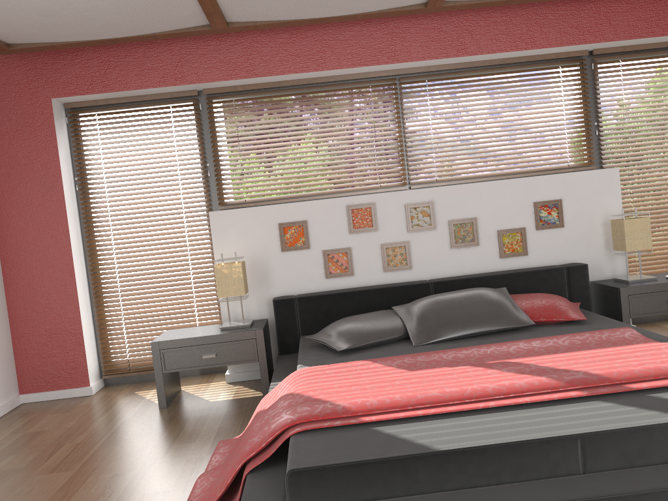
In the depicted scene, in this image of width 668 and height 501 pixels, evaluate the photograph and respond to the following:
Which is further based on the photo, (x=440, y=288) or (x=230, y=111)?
(x=230, y=111)

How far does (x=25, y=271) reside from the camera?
4067 millimetres

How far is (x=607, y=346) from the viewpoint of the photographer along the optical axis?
267 cm

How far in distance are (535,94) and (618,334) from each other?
2.17 meters

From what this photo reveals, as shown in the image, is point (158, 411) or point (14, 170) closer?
point (158, 411)

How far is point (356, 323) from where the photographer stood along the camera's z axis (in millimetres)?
3362

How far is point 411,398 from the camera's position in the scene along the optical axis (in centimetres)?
217

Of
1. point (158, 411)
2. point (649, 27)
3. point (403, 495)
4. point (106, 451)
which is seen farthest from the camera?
point (649, 27)

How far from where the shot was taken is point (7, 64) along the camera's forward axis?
3991mm

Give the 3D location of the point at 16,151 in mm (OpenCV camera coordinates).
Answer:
(-2207, -692, 4023)

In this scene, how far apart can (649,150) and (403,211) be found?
203 cm

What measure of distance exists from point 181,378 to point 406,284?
1.82m

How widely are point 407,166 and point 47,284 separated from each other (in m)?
2.72

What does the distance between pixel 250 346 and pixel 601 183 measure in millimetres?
2685

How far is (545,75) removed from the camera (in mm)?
4376

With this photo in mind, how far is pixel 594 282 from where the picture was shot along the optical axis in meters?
4.03

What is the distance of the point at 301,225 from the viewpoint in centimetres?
402

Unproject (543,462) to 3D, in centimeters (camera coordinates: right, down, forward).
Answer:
(65, 66, 180)

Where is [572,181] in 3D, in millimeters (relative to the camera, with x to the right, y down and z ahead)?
(1682, -486, 4081)

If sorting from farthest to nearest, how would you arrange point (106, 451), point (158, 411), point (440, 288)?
point (440, 288) > point (158, 411) > point (106, 451)

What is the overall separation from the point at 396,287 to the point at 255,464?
2.01 metres

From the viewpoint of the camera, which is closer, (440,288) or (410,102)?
(440,288)

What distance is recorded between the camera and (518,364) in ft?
8.01
